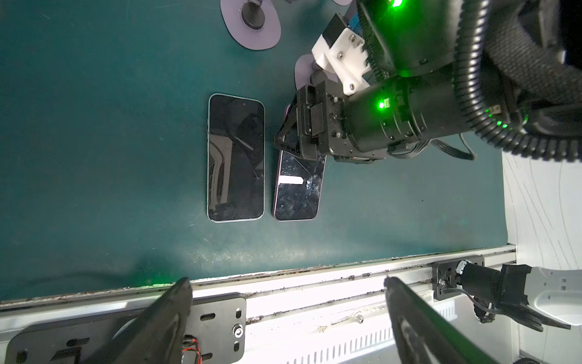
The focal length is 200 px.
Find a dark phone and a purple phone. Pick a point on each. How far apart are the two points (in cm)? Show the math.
Dark phone: at (235, 158), depth ~ 25.9 cm
Purple phone: at (298, 192), depth ~ 29.7 cm
Gap across the image ~ 9.3 cm
Depth gap = 29.7 - 25.9 = 3.8 cm
Total distance = sqrt(gap across the image**2 + depth gap**2) = sqrt(9.3**2 + 3.8**2) = 10.0 cm
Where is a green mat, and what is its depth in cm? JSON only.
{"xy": [95, 126], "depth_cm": 20.3}
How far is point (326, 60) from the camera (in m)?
0.23
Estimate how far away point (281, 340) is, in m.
0.27
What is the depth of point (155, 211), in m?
0.22
